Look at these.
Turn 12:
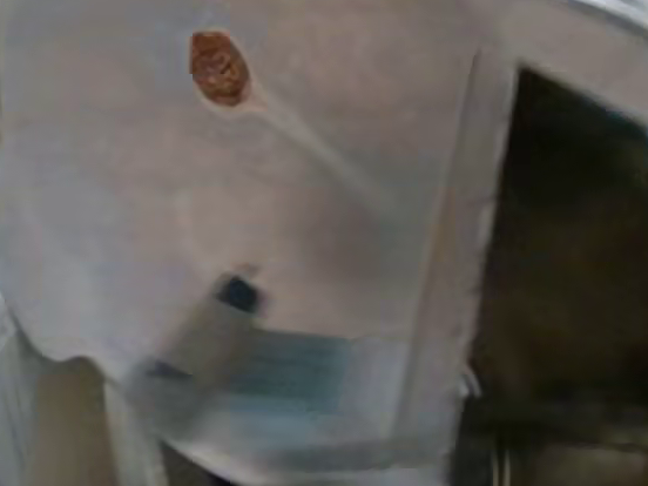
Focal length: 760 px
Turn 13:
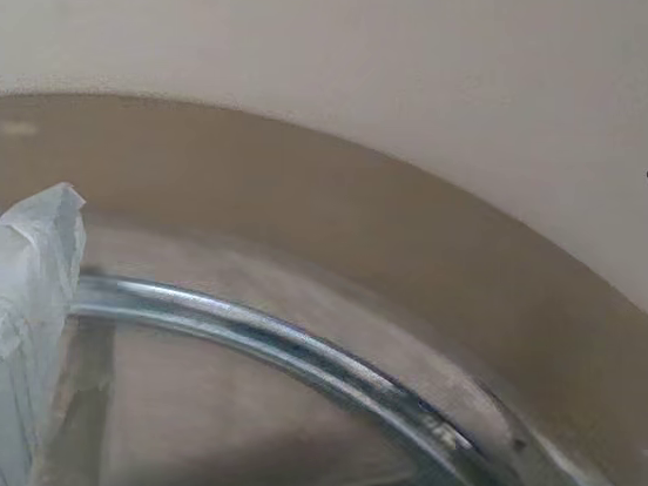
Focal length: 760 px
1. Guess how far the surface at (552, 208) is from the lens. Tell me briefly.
About 5.9 inches.
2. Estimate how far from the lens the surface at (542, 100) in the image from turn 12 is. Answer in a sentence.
It's roughly 8.2 inches from the lens.
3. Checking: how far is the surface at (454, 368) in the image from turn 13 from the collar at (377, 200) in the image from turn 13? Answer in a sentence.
I get 1.4 inches.
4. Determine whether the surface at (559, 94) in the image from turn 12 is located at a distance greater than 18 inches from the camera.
Nope
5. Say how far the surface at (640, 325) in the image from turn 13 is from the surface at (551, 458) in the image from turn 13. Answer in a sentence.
The distance is about 1.3 inches.
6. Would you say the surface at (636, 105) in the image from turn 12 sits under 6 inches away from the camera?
Nope
